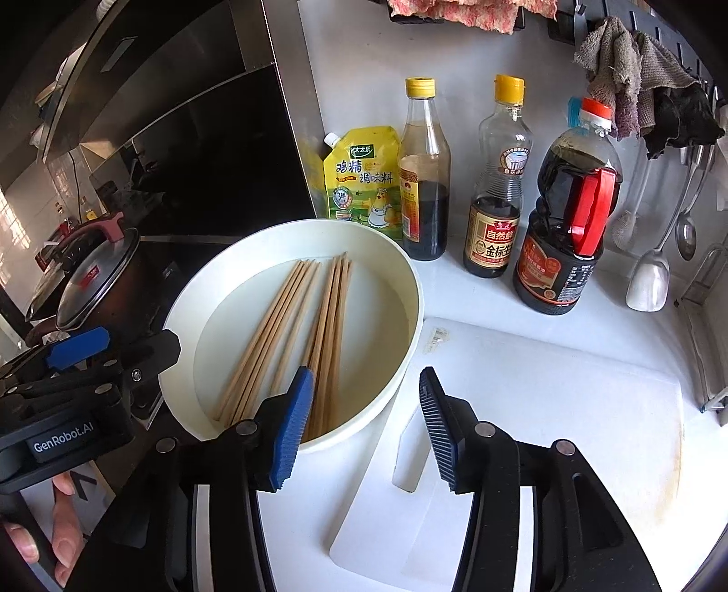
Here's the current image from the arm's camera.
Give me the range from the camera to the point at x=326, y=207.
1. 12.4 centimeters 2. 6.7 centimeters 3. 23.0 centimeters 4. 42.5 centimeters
4
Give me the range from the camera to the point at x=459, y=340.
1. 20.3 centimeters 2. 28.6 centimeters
2
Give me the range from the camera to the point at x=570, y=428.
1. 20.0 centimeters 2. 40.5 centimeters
1
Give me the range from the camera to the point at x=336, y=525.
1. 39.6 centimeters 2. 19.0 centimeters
2
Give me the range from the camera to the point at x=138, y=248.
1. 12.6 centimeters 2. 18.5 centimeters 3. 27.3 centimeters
3
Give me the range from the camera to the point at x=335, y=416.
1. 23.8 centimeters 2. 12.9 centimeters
1
